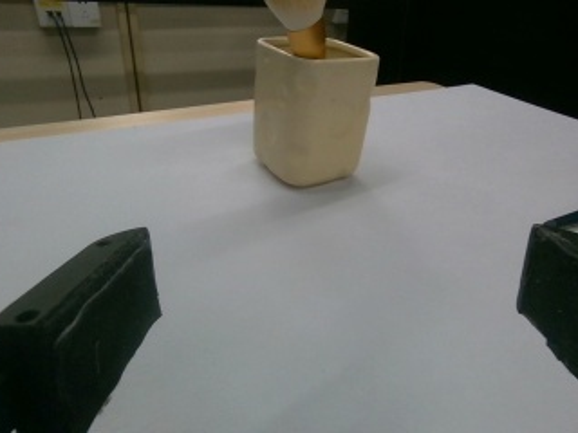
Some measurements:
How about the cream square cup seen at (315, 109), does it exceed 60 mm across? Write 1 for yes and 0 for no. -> 1
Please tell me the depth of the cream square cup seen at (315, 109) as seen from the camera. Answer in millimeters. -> 296 mm.
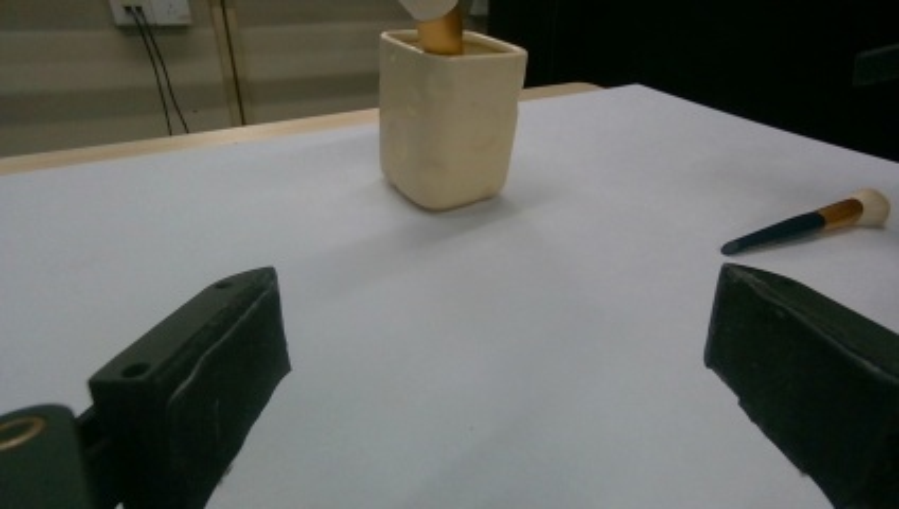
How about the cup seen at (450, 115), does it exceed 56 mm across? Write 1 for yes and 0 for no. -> 1
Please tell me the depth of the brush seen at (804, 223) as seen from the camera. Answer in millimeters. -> 344 mm.
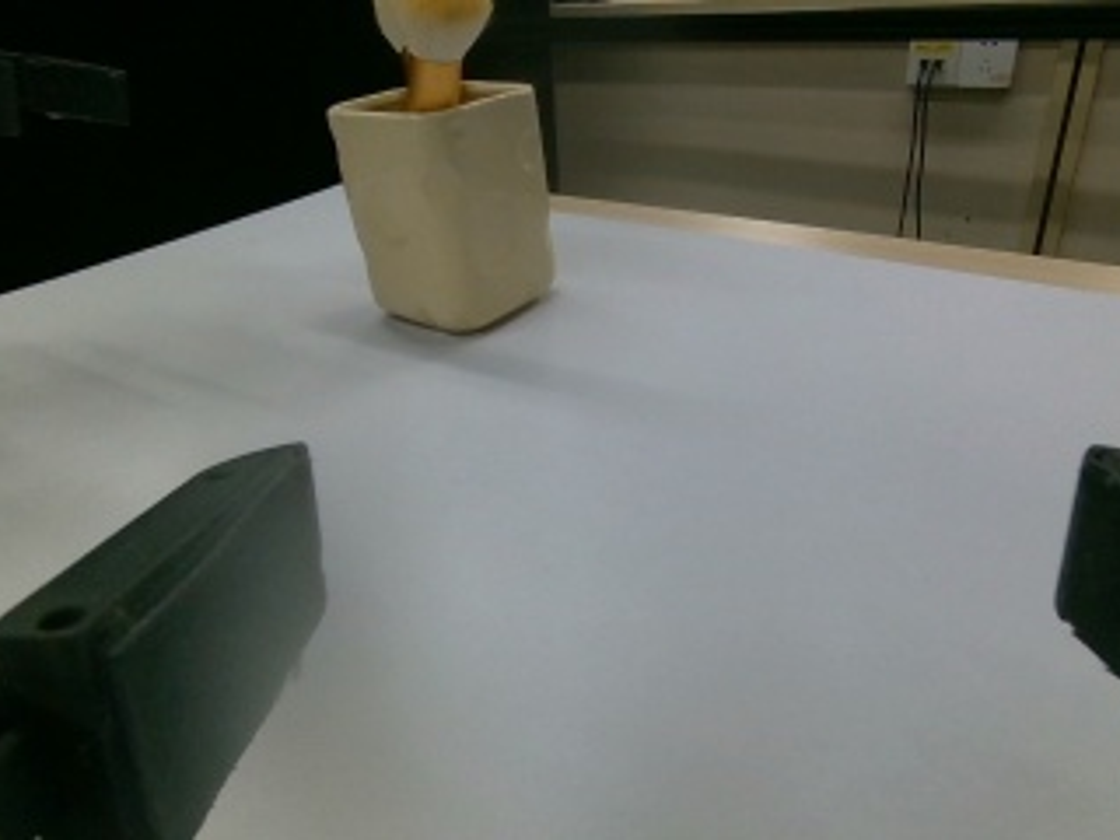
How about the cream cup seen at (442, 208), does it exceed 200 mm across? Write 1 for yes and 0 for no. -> 0
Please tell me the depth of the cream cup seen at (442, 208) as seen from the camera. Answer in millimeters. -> 348 mm.
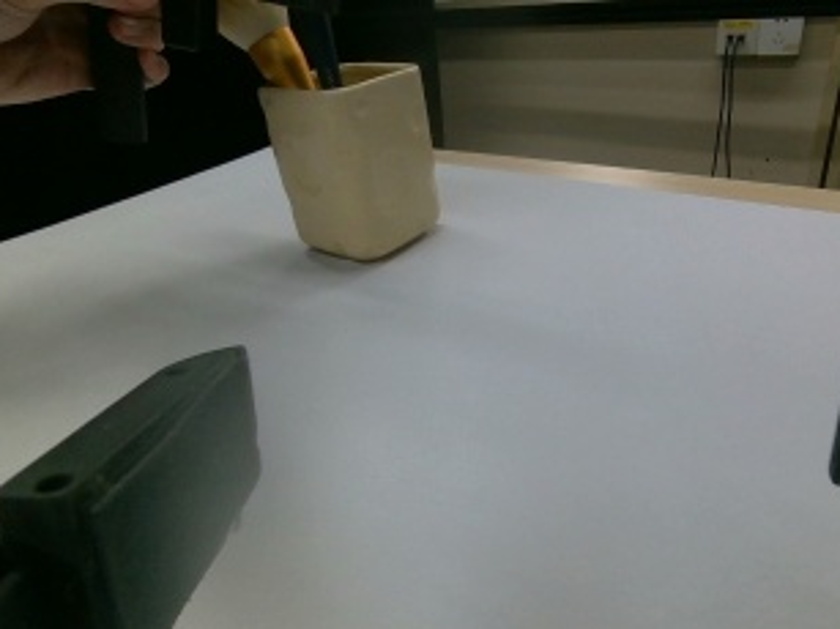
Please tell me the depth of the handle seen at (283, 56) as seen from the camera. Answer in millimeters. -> 349 mm.
